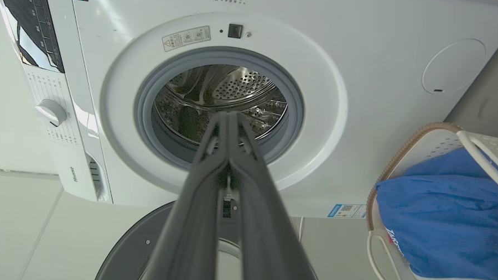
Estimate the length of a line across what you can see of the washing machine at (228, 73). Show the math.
Physical size: about 81.8 cm
Opposite edges: (14, 49), (458, 99)
Size in pixels = sqrt((458 - 14)^2 + (99 - 49)^2) = 447 px
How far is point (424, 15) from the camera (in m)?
0.41
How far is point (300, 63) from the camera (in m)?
0.48
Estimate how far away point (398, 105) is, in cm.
52.2
